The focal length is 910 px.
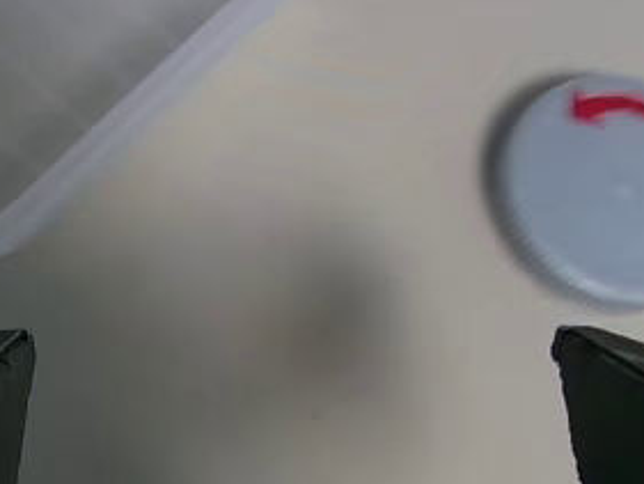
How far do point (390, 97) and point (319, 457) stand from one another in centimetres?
7.8

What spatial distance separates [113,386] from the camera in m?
0.164

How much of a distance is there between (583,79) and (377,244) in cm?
5.9

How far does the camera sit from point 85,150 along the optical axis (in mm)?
178

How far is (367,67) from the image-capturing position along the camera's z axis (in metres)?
0.198

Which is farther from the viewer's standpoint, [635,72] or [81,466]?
[635,72]

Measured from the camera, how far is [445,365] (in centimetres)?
17.8

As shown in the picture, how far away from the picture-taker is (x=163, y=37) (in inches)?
7.52

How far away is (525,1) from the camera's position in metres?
0.211

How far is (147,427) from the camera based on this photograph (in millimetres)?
162

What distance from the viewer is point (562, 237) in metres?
0.189

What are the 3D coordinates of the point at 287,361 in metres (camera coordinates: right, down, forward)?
(-0.007, 0.023, 0.172)

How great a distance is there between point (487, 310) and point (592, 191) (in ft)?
0.115

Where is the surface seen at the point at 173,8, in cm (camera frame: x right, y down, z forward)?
(-3.2, -5.0, 19.4)

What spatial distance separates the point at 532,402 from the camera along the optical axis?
179mm

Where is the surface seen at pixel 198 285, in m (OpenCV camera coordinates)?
(-0.024, 0.008, 0.174)

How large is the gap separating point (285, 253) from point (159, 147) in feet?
0.110

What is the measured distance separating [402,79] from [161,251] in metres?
0.065

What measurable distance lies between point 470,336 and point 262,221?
4.7 centimetres
